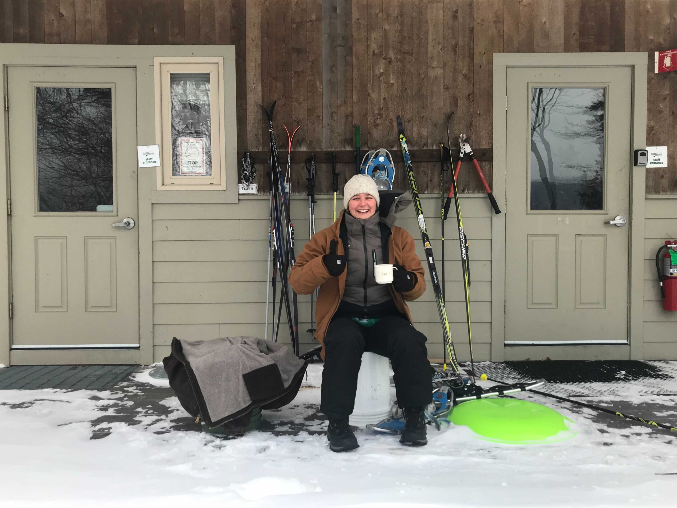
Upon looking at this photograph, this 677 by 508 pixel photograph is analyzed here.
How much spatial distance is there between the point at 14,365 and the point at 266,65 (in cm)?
279

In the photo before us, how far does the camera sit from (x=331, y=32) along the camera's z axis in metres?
3.62

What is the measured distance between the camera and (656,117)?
3730 millimetres

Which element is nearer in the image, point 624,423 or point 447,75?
point 624,423

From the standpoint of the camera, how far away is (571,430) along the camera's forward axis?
7.89 feet

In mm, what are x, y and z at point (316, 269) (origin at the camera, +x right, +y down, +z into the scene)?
(-104, 75, 2457)

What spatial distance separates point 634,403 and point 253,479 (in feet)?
7.03

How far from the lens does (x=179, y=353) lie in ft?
7.95

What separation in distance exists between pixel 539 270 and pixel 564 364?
0.69 m

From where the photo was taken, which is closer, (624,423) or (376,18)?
(624,423)

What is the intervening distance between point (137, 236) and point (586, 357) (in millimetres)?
3376

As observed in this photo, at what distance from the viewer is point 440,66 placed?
3.66 metres

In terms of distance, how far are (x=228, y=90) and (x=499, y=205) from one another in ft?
6.88

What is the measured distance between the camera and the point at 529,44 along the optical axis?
3.67 m

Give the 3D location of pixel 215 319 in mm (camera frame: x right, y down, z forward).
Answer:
(-879, 472, 3688)

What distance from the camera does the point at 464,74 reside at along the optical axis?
3.66m

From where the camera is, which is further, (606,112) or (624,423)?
(606,112)

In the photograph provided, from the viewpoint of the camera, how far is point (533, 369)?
11.5ft

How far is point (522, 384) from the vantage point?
8.75 ft

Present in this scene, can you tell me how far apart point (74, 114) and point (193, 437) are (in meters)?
2.56

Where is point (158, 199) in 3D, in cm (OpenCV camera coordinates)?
(-128, -38, 365)
